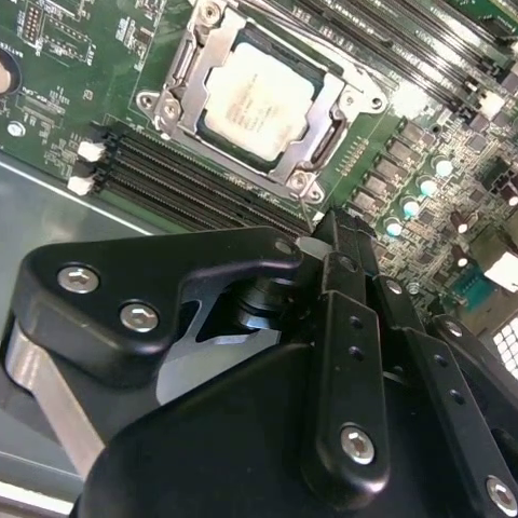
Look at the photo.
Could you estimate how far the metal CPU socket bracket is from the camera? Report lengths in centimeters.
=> 19.3
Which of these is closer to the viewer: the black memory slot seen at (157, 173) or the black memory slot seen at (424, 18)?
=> black memory slot seen at (424, 18)
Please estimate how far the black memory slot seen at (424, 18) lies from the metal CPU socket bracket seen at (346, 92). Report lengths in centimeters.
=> 4.3
